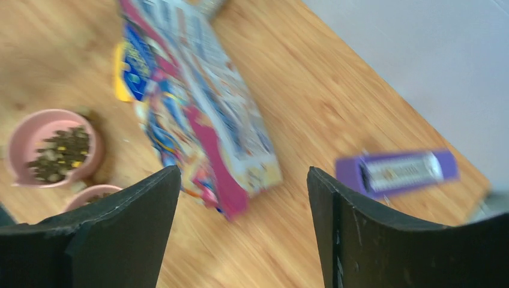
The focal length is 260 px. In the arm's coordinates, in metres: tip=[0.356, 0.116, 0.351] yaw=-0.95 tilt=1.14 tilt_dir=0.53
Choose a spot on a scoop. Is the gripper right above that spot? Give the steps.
Scoop: pixel (50, 120)
Spot straight below the gripper: (218, 198)
Gap right in the image ≈ -0.286 m
Gap up in the image ≈ 0.126 m
Image right, in the arm's axes = (cos(yaw), sin(yaw)) = (cos(-0.95), sin(-0.95)) = (0.582, -0.813)
Image up, in the arm's axes = (-sin(yaw), cos(yaw)) = (0.813, 0.582)
Move = gap right × image right + gap up × image up = -0.286 × (0.582, -0.813) + 0.126 × (0.813, 0.582) = (-0.064, 0.306) m
New position = tip + move = (0.356, 0.116) + (-0.064, 0.306) = (0.292, 0.422) m
Distance to move = √((-0.064)² + 0.306²) = 0.313 m
Lined up (within 0.02 m)? 0.313 ≥ 0.02, so no
